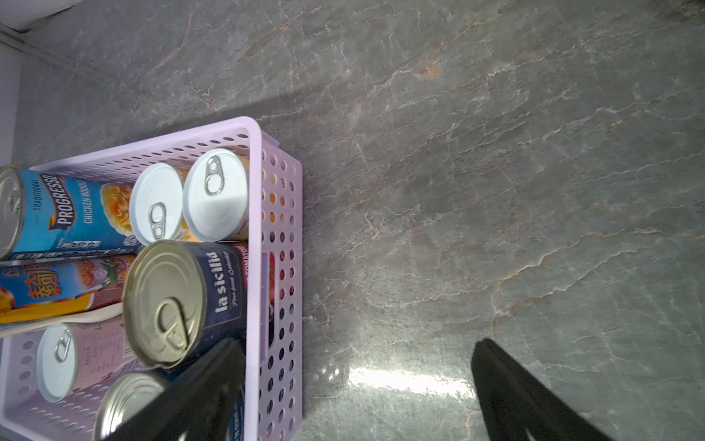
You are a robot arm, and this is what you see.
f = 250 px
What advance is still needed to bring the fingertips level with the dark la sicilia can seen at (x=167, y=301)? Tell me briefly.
Roughly 5.1 cm.
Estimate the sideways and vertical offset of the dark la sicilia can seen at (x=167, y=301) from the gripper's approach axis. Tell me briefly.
Shift 11.6 cm left and 2.5 cm down.
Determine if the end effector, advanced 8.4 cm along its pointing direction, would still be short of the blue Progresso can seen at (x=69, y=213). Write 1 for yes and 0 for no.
1
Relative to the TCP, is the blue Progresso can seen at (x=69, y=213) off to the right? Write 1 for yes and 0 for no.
0
